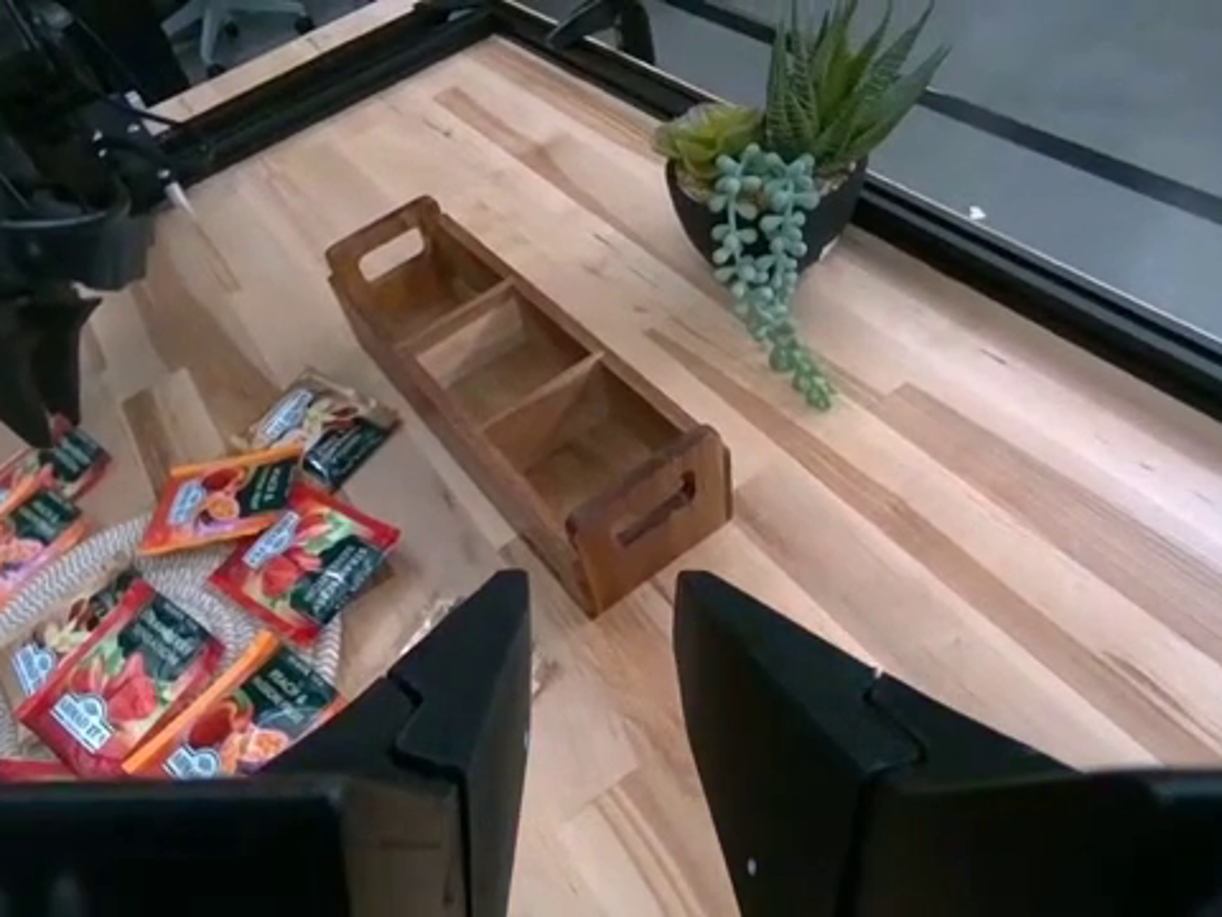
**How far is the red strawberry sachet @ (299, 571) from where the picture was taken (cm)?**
37.5 cm.

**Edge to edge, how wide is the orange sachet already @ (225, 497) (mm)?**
74 mm.

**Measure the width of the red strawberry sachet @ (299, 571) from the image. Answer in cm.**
6.5 cm.

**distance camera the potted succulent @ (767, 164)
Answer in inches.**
15.3 in.

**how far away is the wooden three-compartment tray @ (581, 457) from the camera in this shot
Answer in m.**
0.389 m.

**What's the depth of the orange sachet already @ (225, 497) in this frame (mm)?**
414 mm.

